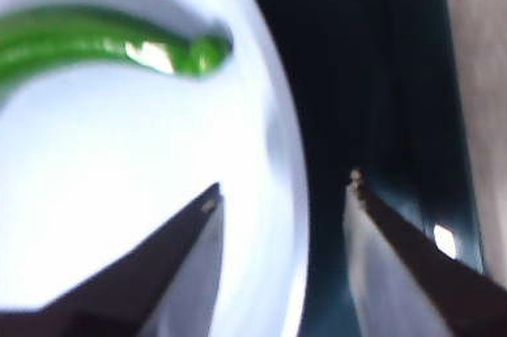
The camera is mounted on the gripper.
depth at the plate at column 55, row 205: 189 mm
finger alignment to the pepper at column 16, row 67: 73 mm left, 19 mm up
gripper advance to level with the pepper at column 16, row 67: 45 mm
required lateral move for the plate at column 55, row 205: left
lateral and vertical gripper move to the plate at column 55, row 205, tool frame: 75 mm left, 32 mm down
